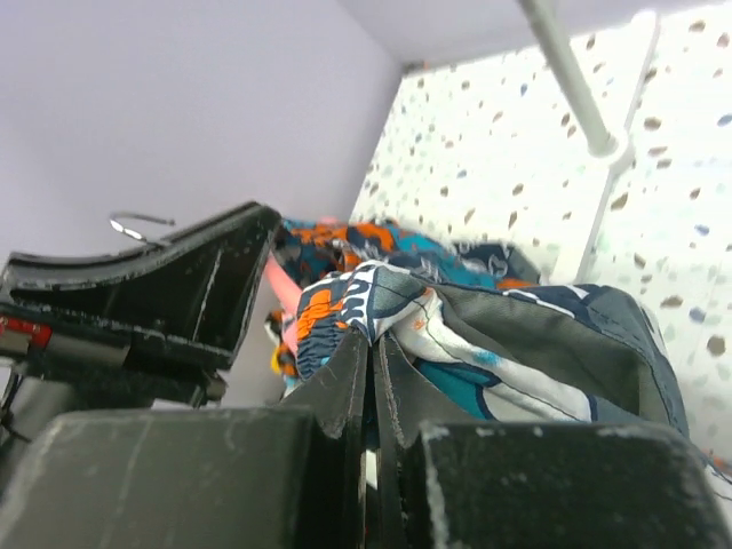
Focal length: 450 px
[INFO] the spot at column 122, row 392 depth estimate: 19 cm
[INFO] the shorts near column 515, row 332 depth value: 18 cm
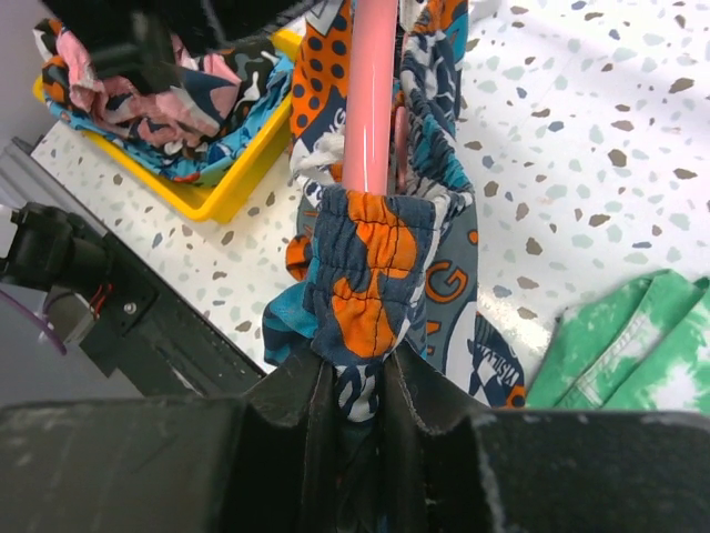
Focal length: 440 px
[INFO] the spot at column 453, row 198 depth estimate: 13 cm
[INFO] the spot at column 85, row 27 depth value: 9 cm
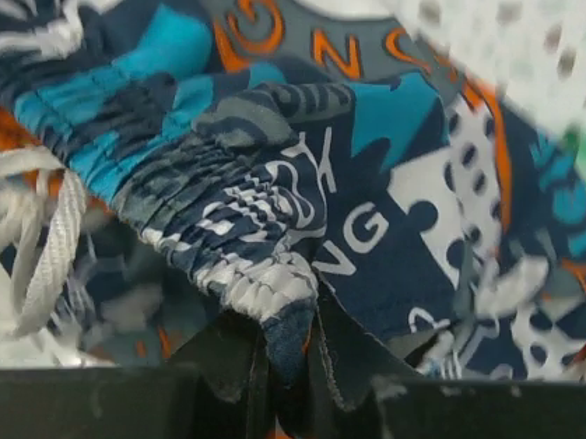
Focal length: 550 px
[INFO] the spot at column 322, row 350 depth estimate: 9 cm
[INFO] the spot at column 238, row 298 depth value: 11 cm
